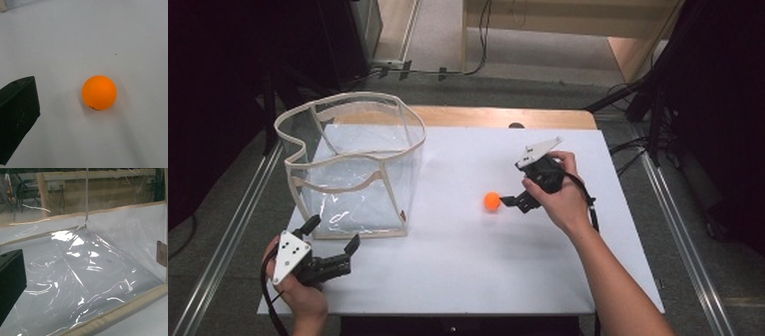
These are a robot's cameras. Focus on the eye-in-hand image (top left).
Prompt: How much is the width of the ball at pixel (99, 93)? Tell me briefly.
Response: Best guess: 3.9 cm.

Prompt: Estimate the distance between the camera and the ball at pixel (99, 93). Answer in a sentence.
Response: Its depth is about 15.7 cm.

